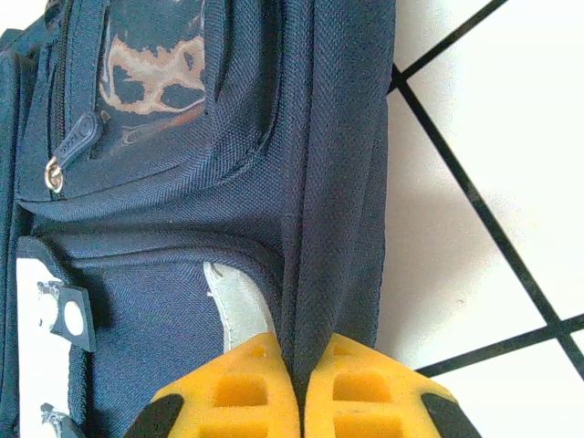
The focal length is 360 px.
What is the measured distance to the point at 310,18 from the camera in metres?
0.078

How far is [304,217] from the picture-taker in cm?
7.9

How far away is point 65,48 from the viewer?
17.2 centimetres

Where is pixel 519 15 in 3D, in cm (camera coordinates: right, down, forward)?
(7.4, -6.7, 11.5)

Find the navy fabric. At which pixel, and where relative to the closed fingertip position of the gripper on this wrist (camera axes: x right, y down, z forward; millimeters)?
[315, 301], offset (3, -18, -16)

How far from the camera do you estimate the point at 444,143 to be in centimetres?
12.7

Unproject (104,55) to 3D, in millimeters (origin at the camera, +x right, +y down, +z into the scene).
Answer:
(-85, -76, 162)

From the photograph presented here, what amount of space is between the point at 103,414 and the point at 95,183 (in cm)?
9.8

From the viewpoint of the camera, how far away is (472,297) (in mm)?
119

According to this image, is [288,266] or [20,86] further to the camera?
[20,86]

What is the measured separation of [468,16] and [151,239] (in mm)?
138

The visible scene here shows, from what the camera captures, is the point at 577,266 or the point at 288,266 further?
the point at 577,266

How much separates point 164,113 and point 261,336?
100 millimetres

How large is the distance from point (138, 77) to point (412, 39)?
0.113 metres

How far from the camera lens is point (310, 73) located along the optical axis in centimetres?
7.9

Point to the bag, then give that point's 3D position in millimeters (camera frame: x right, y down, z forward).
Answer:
[201, 182], at (-30, -13, 120)

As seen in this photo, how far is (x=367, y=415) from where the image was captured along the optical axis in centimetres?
5.7

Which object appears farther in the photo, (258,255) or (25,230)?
(25,230)

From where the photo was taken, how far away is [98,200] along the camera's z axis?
0.476ft
